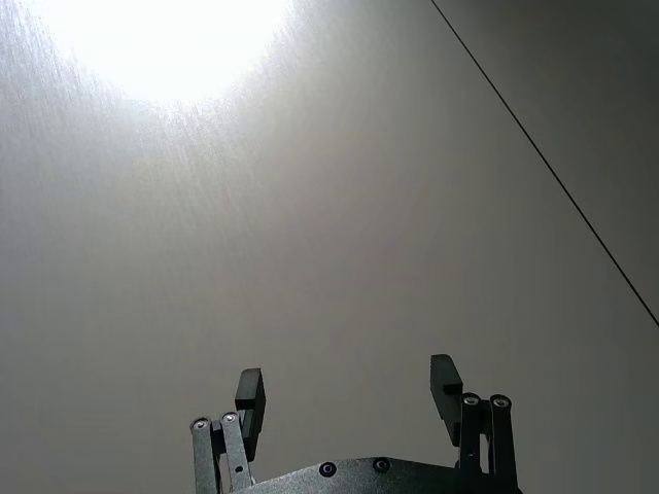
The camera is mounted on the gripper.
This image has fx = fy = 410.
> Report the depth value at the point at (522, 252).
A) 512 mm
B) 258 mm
A) 512 mm
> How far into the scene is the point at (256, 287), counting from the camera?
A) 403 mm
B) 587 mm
A) 403 mm
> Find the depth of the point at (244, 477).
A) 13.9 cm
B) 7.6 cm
A) 13.9 cm
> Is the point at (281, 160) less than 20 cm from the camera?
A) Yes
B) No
B) No
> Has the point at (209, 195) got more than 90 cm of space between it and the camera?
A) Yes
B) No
B) No
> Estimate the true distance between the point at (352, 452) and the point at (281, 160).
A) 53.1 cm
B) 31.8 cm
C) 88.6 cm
B) 31.8 cm
